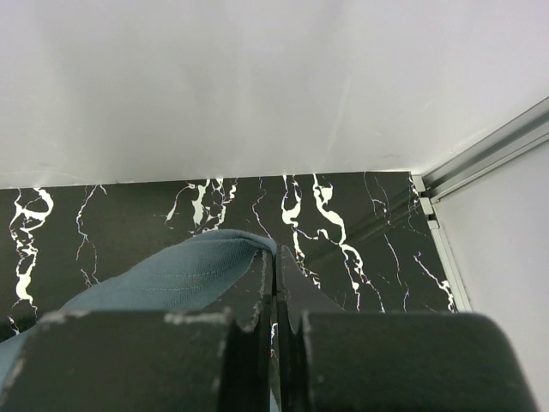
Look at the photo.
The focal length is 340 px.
How far is the surface at (x=395, y=172) from me, looking through this camera? Tell me briefly.
15.3 inches.
Please tell me the depth of the surface at (x=171, y=33) as seen from the camera. Answer in a sentence.
I'd say 6.3 inches.
What depth does the camera see the surface at (x=357, y=37) at? Answer in a sentence.
I'd say 7.3 inches.
what is distance between the surface at (x=3, y=322) and the surface at (x=364, y=161)
Answer in a sentence.
My estimate is 13.0 inches.
how far the surface at (x=524, y=184) from the surface at (x=147, y=223)
Answer in a sentence.
It's about 14.2 inches.
Tell me the distance between the camera and the surface at (x=524, y=184). Answer in a sentence.
I'd estimate 13.0 inches.
